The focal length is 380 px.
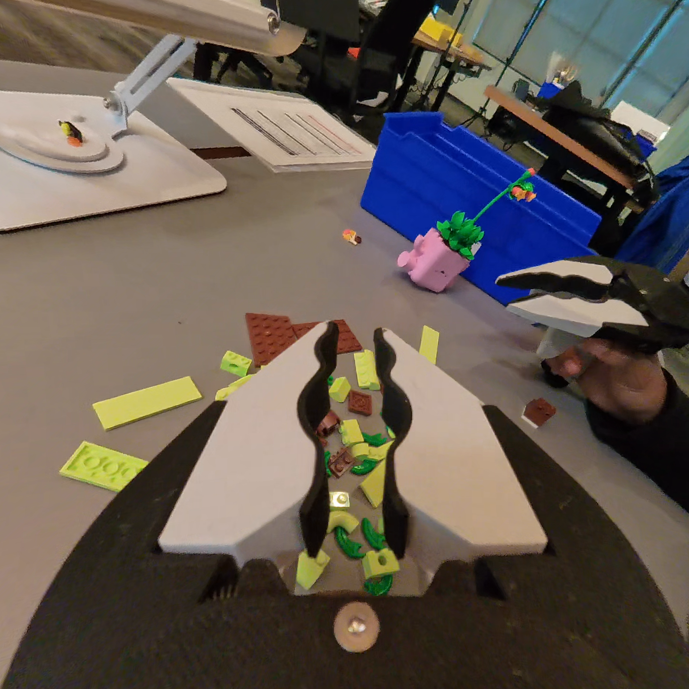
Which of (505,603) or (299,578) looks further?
(299,578)

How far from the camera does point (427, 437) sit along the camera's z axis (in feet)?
0.273

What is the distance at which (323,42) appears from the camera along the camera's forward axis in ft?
6.153

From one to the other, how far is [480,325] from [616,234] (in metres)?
1.960

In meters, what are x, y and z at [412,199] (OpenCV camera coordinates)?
(0.081, -0.167, 0.449)

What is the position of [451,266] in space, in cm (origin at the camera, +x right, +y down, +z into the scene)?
(10.9, -7.8, 38.4)

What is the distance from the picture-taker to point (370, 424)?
253 millimetres

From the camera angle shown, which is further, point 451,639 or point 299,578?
point 299,578

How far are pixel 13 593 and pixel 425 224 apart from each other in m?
0.450

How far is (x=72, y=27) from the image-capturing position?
2.288 metres

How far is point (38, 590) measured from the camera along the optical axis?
14.1 centimetres

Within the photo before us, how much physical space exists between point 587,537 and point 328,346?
0.087m

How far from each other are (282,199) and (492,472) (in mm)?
405

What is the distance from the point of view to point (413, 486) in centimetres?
7.2

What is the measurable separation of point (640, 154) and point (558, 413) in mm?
1465

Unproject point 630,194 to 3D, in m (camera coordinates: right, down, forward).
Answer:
(1.112, -0.578, 1.453)

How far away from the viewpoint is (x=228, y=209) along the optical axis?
368mm

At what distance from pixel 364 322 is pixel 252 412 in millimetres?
243

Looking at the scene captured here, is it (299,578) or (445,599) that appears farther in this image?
(299,578)

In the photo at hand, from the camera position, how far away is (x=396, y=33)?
1.974 metres

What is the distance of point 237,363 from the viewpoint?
235mm
